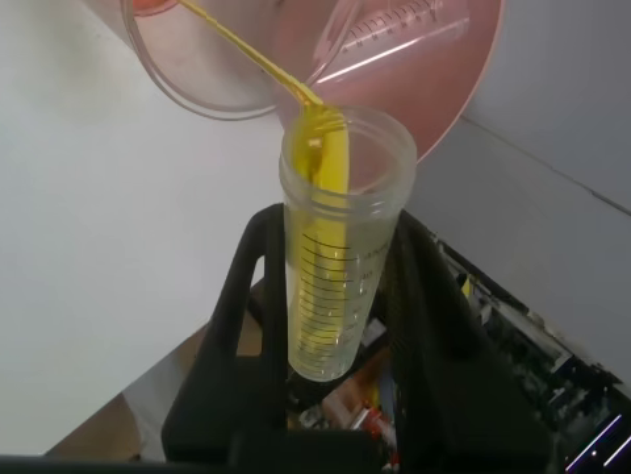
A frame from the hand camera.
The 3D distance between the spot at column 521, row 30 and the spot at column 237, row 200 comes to 9.8 in.
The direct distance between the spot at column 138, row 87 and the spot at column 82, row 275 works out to 5.1 in.
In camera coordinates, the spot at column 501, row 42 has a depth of 13.8 in.
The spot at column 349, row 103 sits 12.0 in from the camera.
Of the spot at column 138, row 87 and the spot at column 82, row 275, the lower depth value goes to the spot at column 138, row 87.
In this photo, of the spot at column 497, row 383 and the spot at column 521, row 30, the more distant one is the spot at column 521, row 30.
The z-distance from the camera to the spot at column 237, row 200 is 12.5 in.
